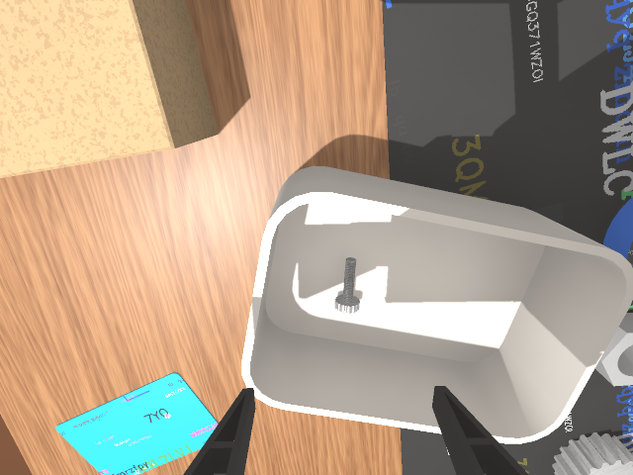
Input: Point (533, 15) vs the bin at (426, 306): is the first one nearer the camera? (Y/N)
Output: Y
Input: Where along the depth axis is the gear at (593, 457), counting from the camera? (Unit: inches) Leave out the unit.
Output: 8.3
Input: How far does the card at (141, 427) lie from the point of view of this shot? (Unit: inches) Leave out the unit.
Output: 8.4
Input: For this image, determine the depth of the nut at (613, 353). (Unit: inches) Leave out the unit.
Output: 7.1
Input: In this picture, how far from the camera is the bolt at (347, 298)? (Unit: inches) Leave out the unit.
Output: 6.9
